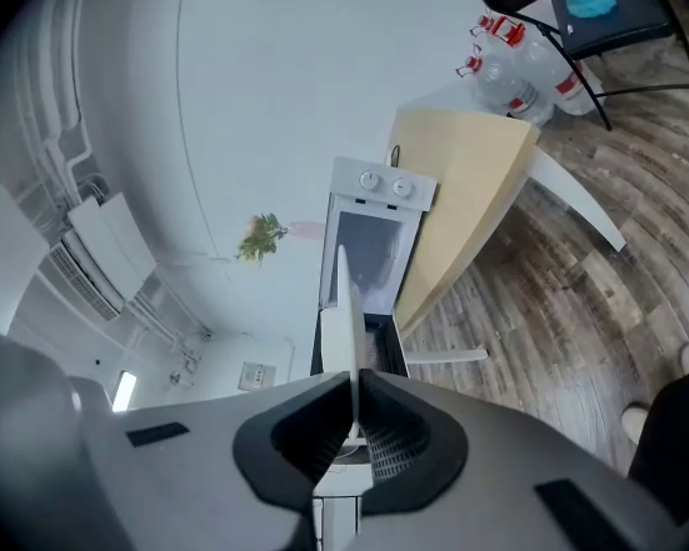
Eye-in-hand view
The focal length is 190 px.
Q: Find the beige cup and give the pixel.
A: Can't see any beige cup
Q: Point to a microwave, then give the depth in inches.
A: (375, 239), 19.2 inches
